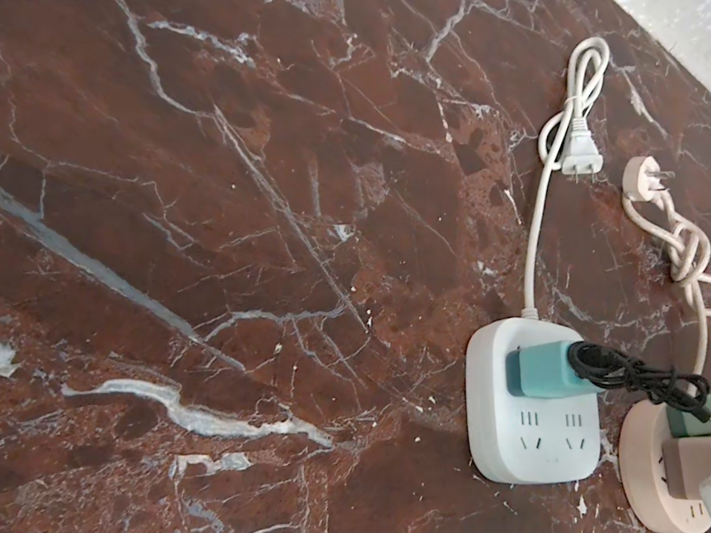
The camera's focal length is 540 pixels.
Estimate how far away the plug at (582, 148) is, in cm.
46.6
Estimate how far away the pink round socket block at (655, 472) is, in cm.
38.3
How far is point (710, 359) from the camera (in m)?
0.539
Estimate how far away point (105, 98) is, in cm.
25.9
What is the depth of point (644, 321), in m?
0.485
